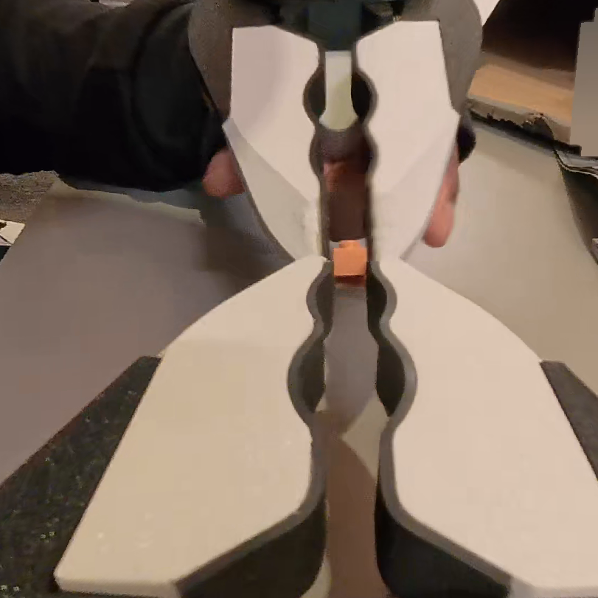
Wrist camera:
Operator: Which of the point at x=540, y=327 and the point at x=345, y=542 is the camera farther from? Reply in plain English.
Robot: For the point at x=540, y=327 versus the point at x=345, y=542, the deeper object is the point at x=540, y=327.
Operator: Which of the point at x=90, y=594 and the point at x=22, y=73 is the camera farther from? Reply in plain English.
Robot: For the point at x=90, y=594 versus the point at x=22, y=73, the deeper object is the point at x=22, y=73.
Operator: Which of the point at x=487, y=346 and the point at x=568, y=487 is the camera farther from? Reply in plain English.
Robot: For the point at x=487, y=346 versus the point at x=568, y=487, the deeper object is the point at x=487, y=346.
Operator: How far is the point at x=88, y=45 from me, looking through this camera, in centimeters? Reply in plain English.
Robot: In this image, the depth of the point at x=88, y=45 is roughly 32 cm.
Operator: Any idea how far the point at x=88, y=45 is from the point at x=22, y=73, in centimeters? Reply in plain English.
Robot: The point at x=88, y=45 and the point at x=22, y=73 sit about 4 cm from each other.
